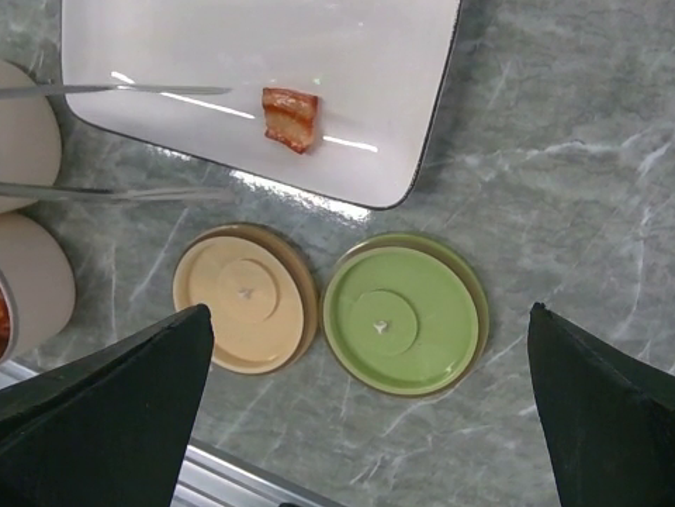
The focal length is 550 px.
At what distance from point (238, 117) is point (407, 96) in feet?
0.37

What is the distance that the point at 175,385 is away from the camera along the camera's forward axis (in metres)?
0.13

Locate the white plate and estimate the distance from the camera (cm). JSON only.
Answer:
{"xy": [207, 0], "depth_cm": 35.2}

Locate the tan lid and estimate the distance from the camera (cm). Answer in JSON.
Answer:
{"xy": [245, 299], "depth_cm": 40.5}

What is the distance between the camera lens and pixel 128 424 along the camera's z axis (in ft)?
0.35

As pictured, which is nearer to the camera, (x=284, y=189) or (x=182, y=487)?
(x=284, y=189)

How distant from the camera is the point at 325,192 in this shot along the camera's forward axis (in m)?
0.34

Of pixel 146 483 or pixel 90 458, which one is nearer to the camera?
pixel 90 458

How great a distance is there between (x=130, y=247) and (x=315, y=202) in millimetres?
163

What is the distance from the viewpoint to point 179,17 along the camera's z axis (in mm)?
361

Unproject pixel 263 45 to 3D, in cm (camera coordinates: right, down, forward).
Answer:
(-4.5, -12.8, 34.6)

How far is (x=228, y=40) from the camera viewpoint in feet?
1.16

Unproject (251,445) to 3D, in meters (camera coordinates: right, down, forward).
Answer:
(-0.070, 0.157, 0.459)

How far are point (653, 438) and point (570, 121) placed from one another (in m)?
0.27

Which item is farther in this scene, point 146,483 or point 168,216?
point 168,216

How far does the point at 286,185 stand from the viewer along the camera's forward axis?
347 mm

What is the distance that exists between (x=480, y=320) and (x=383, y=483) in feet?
0.54

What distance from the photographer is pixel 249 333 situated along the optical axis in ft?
1.36

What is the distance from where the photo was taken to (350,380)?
407 millimetres
